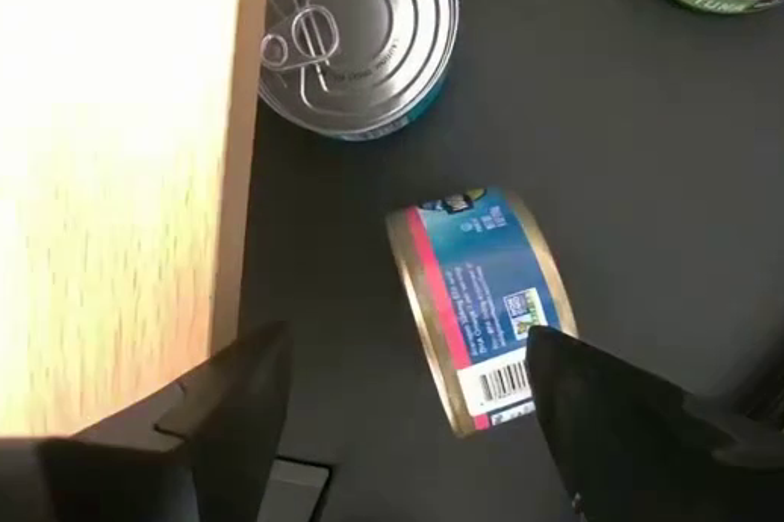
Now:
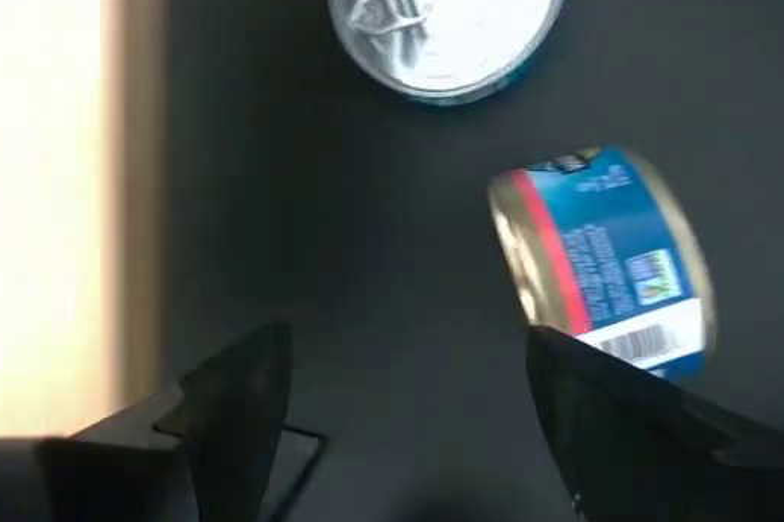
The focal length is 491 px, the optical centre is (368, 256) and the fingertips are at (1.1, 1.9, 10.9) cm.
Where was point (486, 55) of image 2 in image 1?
[387, 92]
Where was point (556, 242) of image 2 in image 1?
[439, 280]
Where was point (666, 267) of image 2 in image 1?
[537, 304]
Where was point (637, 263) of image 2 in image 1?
[512, 300]
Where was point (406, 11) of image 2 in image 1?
[310, 48]
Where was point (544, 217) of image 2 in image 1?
[429, 255]
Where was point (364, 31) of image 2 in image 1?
[269, 66]
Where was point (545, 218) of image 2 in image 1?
[430, 256]
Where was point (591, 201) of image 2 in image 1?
[472, 241]
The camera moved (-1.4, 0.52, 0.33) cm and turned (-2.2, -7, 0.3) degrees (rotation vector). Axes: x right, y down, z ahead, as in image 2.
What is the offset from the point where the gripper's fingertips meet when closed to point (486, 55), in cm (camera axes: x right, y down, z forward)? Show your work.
Same point in image 1: (387, 92)
Lens distortion: small
With the camera's turn undone = (387, 92) rotated by (2.2, 7, -0.3) degrees = (447, 68)
Shift in x = 447 - 486 = -39 px
Pixels from centre = 447 - 368 = 79 px
Depth = (focal length × move right - pixels from centre × move ahead) / shift = (491 × (-1.4) - 79 × 0.33) / (-39) = (-687.4 - 26.07) / (-39) = -713.47 / (-39) = 18.3 cm
Right of the camera = (x - centre x) × depth / focal length = (486 - 368) × 18.3 / 491 = 4.4 cm
Down from the camera = (y - centre y) × depth / focal length = (55 - 256) × 18.3 / 491 = -7.5 cm
From the fingertips = (right, down, depth) - fingertips = (4.4, -7.5, 18.3) - (1.1, 1.9, 10.9) = (3.3, -9.4, 7.4) cm
Would the fingertips close on that exact spot? no
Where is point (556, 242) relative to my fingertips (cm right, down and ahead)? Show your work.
Same point in image 1: (439, 280)
Lens distortion: small
With the camera's turn undone = (439, 280) rotated by (2.2, 7, -0.3) degrees = (502, 261)
Shift in x = 502 - 556 = -54 px
Pixels from centre = 502 - 368 = 134 px
Depth = (focal length × move right - pixels from centre × move ahead) / shift = (491 × (-1.4) - 134 × 0.33) / (-54) = (-687.4 - 44.22) / (-54) = -731.62 / (-54) = 13.5 cm
Right of the camera = (x - centre x) × depth / focal length = (556 - 368) × 13.5 / 491 = 5.2 cm
Down from the camera = (y - centre y) × depth / focal length = (242 - 256) × 13.5 / 491 = -0.4 cm
From the fingertips = (right, down, depth) - fingertips = (5.2, -0.4, 13.5) - (1.1, 1.9, 10.9) = (4.1, -2.3, 2.6) cm
Would the fingertips close on that exact spot? no
